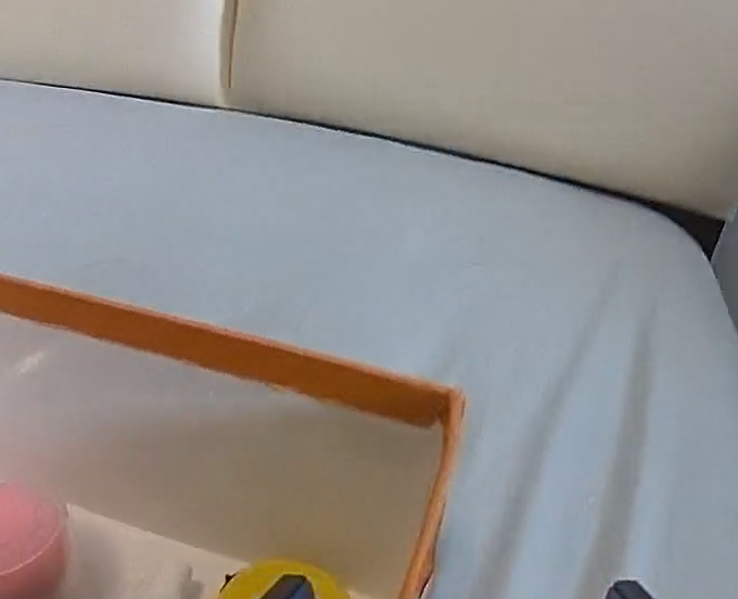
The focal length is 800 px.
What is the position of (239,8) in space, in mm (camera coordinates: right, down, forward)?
(-115, -251, 665)

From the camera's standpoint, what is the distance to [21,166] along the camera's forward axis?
0.59 metres

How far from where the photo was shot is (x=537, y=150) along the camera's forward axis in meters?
0.67

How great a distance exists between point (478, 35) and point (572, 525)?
1.380 ft

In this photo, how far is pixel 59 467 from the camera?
0.32 metres

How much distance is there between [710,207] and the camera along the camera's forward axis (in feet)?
2.21

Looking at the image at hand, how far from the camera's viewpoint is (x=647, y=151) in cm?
64.9

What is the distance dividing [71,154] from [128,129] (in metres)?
0.06

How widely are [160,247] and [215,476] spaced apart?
24.9 cm

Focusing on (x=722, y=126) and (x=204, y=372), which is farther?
(x=722, y=126)

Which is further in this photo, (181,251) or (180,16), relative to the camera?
(180,16)

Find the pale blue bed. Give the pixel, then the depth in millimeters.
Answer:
(259, 193), 585 millimeters

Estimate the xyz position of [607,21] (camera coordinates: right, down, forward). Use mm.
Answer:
(181, -224, 598)

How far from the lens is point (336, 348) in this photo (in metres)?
0.44

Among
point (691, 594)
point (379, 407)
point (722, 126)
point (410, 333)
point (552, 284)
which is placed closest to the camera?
point (379, 407)

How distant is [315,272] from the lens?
50.5 cm

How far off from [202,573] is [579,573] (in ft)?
0.53

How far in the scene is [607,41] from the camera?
0.61 metres
